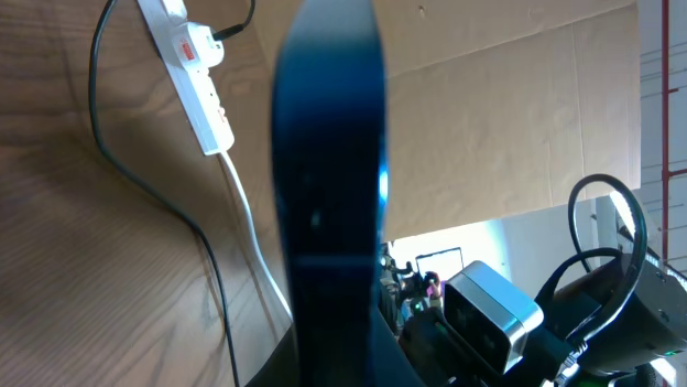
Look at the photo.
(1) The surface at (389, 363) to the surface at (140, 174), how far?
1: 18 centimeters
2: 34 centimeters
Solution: 2
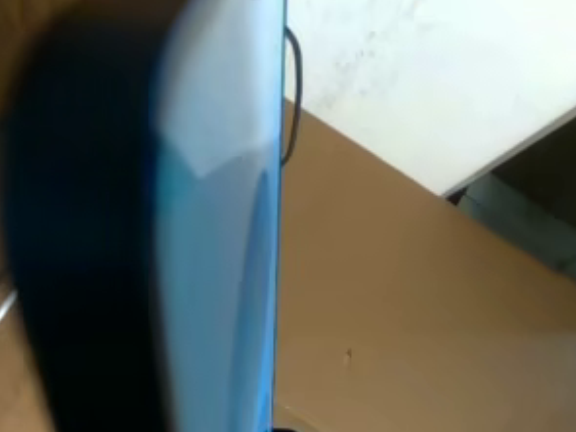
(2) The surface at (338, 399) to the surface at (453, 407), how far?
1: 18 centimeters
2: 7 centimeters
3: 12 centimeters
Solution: 1
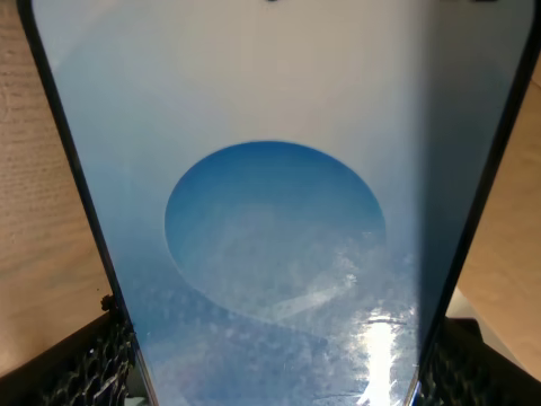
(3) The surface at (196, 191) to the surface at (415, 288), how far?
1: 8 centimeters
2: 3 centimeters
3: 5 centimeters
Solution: 3
